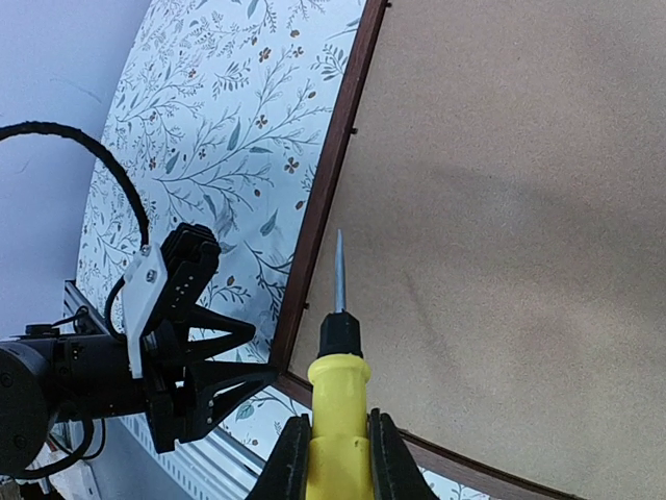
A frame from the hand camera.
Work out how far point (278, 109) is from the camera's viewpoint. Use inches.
11.9
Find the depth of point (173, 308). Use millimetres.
182
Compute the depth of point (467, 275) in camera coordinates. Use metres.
0.207
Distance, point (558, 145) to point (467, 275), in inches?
3.9
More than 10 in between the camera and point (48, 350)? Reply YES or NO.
NO
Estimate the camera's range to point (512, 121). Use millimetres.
198
